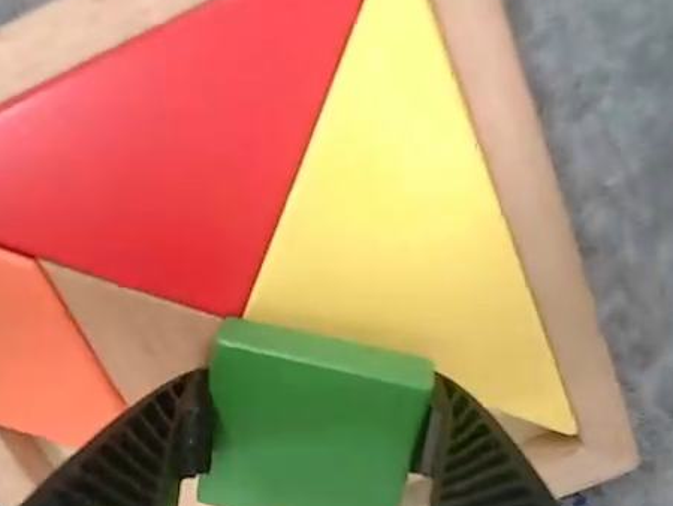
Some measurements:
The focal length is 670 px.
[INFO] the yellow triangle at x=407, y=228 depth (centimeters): 12
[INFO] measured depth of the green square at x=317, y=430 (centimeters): 12
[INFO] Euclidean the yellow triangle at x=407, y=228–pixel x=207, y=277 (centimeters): 4
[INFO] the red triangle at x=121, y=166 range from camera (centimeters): 12
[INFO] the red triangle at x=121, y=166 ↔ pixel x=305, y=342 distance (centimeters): 4
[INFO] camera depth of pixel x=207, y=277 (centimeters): 12
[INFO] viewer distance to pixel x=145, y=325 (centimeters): 12
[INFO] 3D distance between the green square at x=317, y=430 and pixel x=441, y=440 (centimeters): 2
